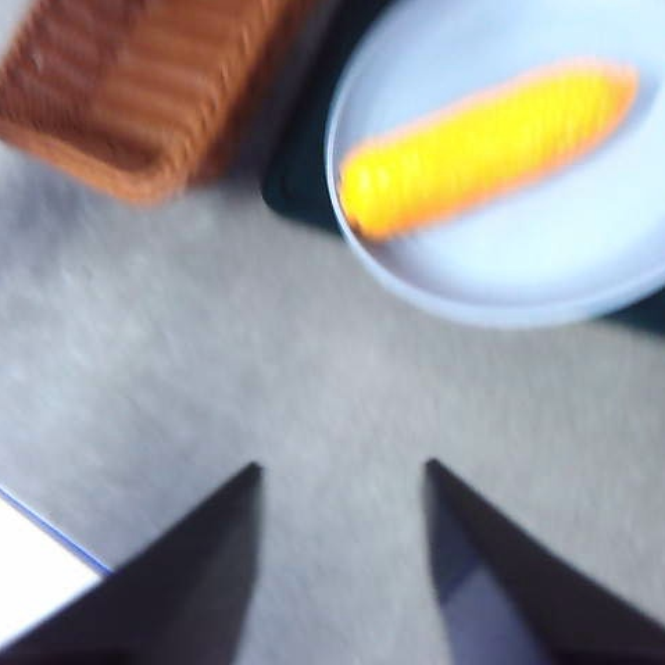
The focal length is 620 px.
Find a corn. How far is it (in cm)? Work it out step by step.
Location: (489, 143)
Edge pixels: (342, 206), (638, 85)
Apparent span = sqrt((638 - 342)^2 + (206 - 85)^2) = 320 px
Real span: about 14.0 cm
Depth = focal length * real span / apparent span = 620 * 14.0 / 320 = 27.1 cm
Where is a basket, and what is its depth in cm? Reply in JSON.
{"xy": [142, 82], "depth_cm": 42.8}
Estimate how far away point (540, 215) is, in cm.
30.1
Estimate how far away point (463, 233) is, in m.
0.315
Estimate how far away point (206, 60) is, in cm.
40.9
